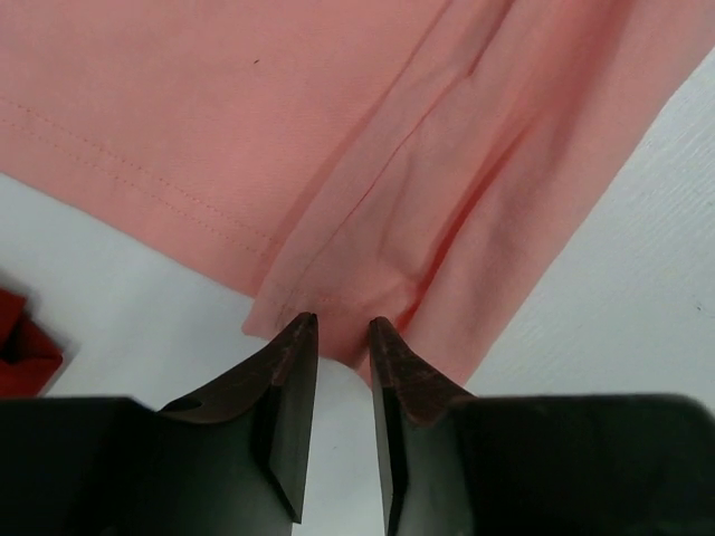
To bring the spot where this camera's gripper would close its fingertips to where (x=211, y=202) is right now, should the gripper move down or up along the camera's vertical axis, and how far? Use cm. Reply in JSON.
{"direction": "up", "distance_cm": 4.1}

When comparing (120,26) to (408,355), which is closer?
(408,355)

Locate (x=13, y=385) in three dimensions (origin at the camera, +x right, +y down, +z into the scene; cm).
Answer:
(-12.6, 4.1, 15.8)

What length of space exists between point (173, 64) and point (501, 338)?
15.0 centimetres

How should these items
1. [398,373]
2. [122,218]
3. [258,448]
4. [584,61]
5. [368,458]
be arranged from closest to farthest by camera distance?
[258,448] < [398,373] < [584,61] < [122,218] < [368,458]

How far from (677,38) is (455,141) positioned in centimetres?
6.8

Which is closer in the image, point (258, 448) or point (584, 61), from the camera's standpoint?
point (258, 448)

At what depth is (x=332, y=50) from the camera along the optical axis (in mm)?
137

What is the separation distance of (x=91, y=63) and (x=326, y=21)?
77 millimetres

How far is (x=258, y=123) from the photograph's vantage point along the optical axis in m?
0.144

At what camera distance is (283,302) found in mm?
154

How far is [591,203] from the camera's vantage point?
5.51 inches

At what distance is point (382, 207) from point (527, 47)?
0.064 m

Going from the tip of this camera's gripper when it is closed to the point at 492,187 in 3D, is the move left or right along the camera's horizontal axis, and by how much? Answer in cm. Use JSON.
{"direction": "right", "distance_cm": 4.9}

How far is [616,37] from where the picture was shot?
0.411 ft

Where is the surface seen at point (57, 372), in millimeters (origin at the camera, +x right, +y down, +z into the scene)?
(-124, 40, 177)

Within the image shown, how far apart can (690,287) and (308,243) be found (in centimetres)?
14.3

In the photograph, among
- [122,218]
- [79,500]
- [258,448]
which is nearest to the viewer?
[79,500]

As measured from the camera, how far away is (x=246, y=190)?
152mm

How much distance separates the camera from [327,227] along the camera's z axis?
146mm

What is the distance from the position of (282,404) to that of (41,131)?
13.1cm

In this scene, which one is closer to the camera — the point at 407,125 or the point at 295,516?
the point at 295,516

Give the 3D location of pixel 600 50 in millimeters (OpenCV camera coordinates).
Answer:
(71, -66, 128)

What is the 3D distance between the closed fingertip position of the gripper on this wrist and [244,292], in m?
0.042

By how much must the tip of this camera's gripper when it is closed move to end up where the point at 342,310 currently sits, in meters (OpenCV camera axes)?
(0.000, -0.003, 0.003)

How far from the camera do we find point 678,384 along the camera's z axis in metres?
0.175

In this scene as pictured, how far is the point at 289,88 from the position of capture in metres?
0.141
